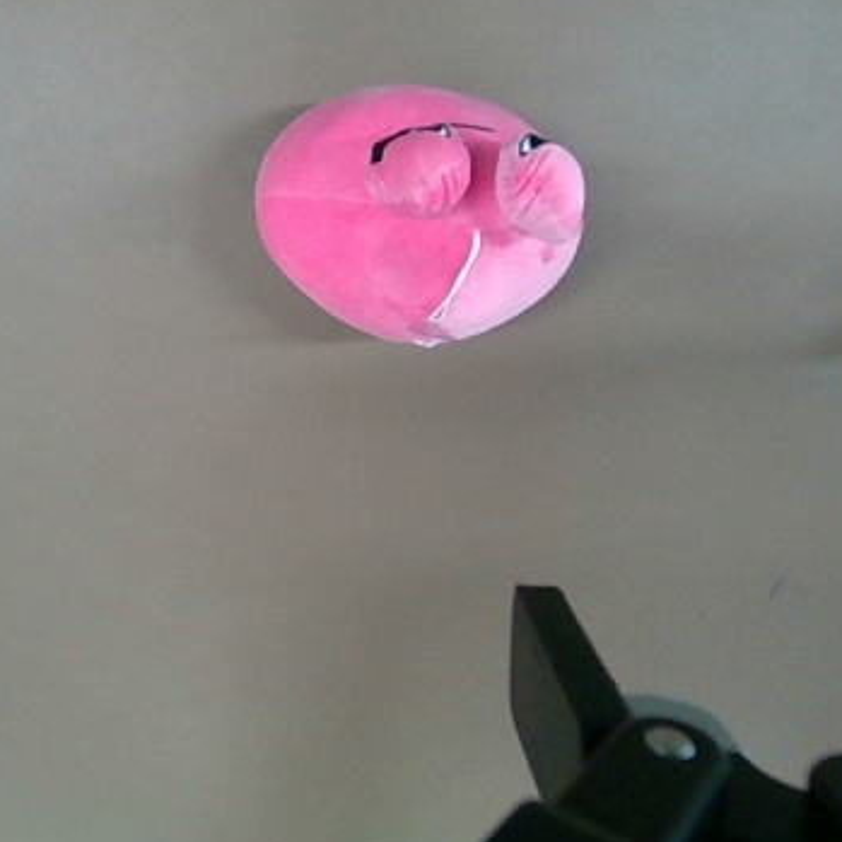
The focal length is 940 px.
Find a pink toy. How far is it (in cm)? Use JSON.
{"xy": [418, 206], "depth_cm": 44.1}
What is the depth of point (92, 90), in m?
0.61
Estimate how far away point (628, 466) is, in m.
0.66
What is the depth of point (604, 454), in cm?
66.0
